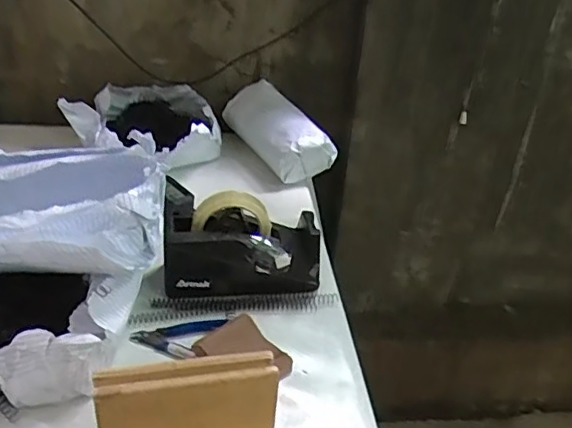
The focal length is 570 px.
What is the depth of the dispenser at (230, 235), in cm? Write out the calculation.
Endpoints: (164, 237), (320, 237)
Physical span ≈ 20.3 cm
Apparent span = 320 − 164 = 156 px
Distance from the camera = focal length × physical span ÷ apparent span = 570 × 20.3 ÷ 156 = 74.2 cm
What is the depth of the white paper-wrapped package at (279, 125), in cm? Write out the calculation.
Endpoints: (239, 91), (319, 173)
Physical span ≈ 21.5 cm
Apparent span = √((319 − 239)² + (173 − 91)²) = 115 px
Distance from the camera = focal length × physical span ÷ apparent span = 570 × 21.5 ÷ 115 = 106.6 cm
